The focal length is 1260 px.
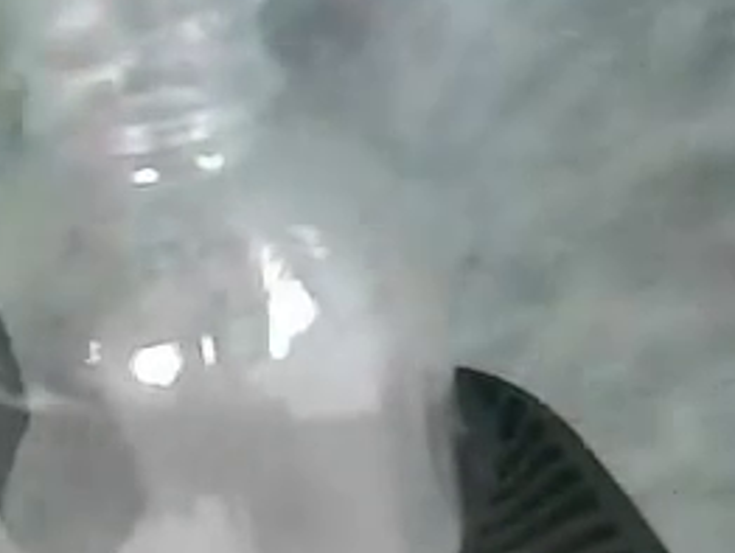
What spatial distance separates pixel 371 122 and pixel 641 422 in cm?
4.6

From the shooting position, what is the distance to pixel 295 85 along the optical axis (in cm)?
11.8

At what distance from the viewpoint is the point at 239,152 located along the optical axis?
0.117 metres

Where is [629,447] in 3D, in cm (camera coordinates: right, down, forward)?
(2.8, 1.9, 14.4)

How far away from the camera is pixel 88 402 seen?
0.123 m

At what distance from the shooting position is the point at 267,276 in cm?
12.0

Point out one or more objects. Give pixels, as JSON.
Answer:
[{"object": "clear bottle", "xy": [183, 206]}]

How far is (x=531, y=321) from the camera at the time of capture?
0.135 meters

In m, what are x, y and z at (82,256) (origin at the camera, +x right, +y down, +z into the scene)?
(-0.027, -0.002, 0.120)

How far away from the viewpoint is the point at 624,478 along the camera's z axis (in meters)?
0.146

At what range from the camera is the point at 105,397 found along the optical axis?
0.123m

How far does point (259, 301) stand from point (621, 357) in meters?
0.041

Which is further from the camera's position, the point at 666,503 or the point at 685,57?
the point at 666,503

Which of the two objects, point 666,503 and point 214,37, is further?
point 666,503

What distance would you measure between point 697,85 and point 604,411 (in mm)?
37

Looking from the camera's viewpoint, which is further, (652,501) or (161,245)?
(652,501)

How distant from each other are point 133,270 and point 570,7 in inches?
1.91

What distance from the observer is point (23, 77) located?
0.384 feet
